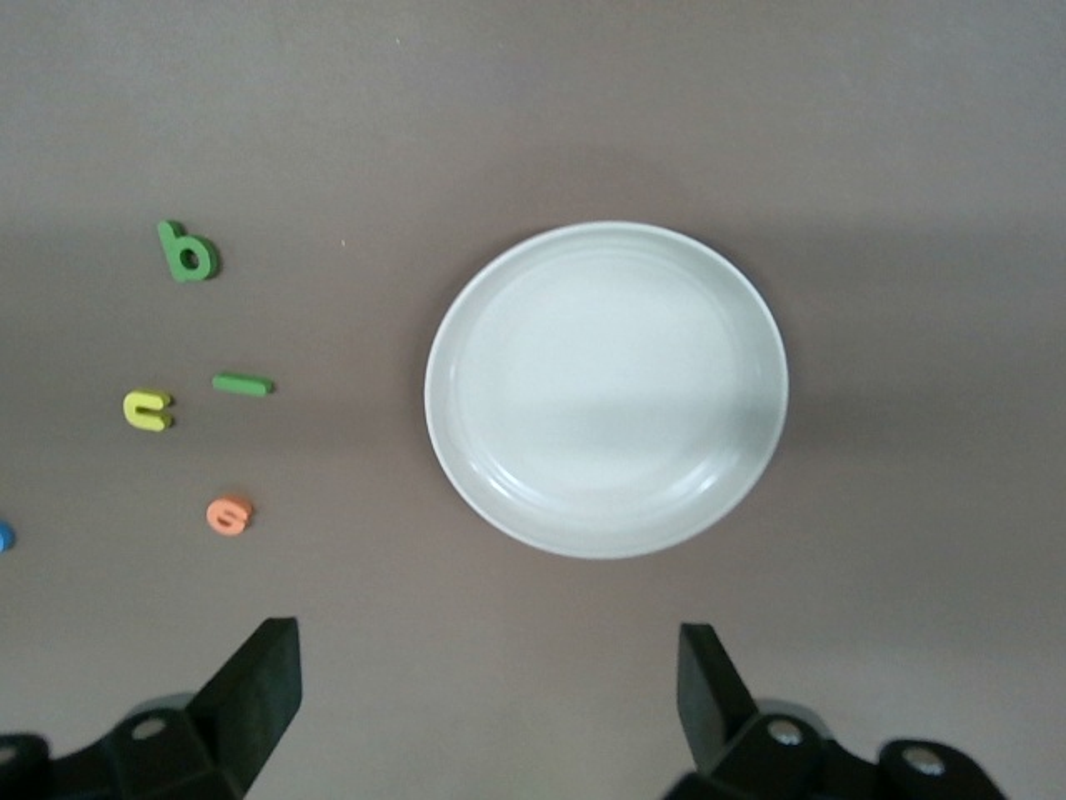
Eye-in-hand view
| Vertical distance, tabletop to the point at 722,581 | 0 cm |
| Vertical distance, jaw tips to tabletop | 22 cm |
